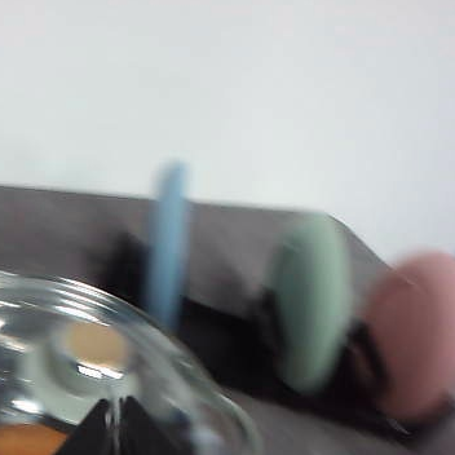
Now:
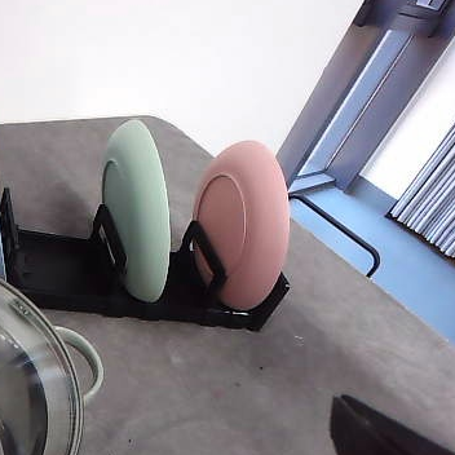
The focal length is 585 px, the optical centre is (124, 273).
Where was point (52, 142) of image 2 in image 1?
[222, 222]
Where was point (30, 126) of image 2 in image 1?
[204, 204]
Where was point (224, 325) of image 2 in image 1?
[375, 433]
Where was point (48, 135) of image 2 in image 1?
[219, 215]
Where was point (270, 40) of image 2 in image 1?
out of view
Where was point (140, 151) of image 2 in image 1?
[318, 243]
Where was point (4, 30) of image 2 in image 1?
[199, 117]
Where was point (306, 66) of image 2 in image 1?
out of view
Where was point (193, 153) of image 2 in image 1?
[360, 254]
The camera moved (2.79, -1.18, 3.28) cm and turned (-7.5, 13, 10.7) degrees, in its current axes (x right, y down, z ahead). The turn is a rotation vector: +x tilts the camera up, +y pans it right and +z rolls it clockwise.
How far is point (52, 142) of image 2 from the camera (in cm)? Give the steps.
Same point in image 1: (222, 222)
Lens distortion: small
With the camera's turn undone = (222, 222) rotated by (7.5, -13, -10.7) degrees = (71, 139)
Shift in x = 71 - 52 = 19 px
Pixels from centre = 71 - 124 = -53 px
Depth = (focal length × move right - pixels from centre × move ahead) / shift = (585 × 2.79 - (-53) × 3.28) / 19 = (1632.15 - (-173.84)) / 19 = 1805.99 / 19 = 95.1 cm
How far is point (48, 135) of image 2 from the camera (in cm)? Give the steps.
Same point in image 1: (219, 215)
Lens distortion: small
With the camera's turn undone = (219, 215) rotated by (7.5, -13, -10.7) degrees = (67, 133)
Shift in x = 67 - 48 = 19 px
Pixels from centre = 67 - 124 = -57 px
Depth = (focal length × move right - pixels from centre × move ahead) / shift = (585 × 2.79 - (-57) × 3.28) / 19 = (1632.15 - (-186.96)) / 19 = 1819.11 / 19 = 95.7 cm
